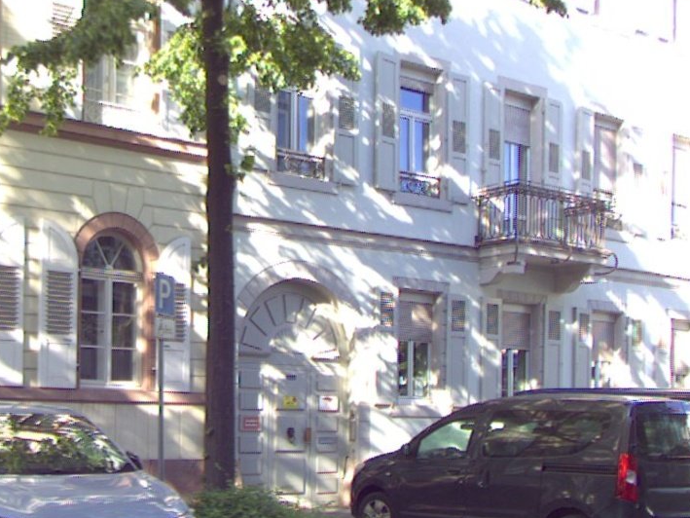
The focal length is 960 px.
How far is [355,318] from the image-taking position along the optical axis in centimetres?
1630

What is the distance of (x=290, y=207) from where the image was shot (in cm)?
1556

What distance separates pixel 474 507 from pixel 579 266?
361 inches

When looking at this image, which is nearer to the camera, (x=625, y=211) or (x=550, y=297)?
(x=550, y=297)

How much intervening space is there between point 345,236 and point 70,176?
16.5 ft

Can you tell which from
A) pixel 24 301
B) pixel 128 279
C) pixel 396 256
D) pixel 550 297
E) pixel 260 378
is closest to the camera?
pixel 24 301

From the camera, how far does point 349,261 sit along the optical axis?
53.7 feet

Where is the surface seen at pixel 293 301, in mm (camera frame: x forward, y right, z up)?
(15799, -849, -651)

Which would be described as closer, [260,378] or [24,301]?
[24,301]

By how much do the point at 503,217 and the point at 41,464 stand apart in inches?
568

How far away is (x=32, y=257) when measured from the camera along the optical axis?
1240cm

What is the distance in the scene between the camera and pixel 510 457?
10762mm

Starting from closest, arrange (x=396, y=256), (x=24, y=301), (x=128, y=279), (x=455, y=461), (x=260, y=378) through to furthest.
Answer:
(x=455, y=461), (x=24, y=301), (x=128, y=279), (x=260, y=378), (x=396, y=256)

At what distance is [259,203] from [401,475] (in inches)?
200

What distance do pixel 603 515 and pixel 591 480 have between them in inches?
14.6

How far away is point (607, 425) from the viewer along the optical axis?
10.1m

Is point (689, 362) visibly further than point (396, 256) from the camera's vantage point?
Yes

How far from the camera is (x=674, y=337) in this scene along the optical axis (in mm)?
23013

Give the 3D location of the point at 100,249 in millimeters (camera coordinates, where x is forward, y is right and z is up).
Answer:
(13401, -3444, 169)

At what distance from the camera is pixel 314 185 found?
1596 centimetres

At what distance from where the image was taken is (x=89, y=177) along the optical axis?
13162 millimetres

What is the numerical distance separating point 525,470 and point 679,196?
14.4 metres

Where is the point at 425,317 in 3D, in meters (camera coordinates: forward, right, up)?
(17.74, 1.37, -1.03)
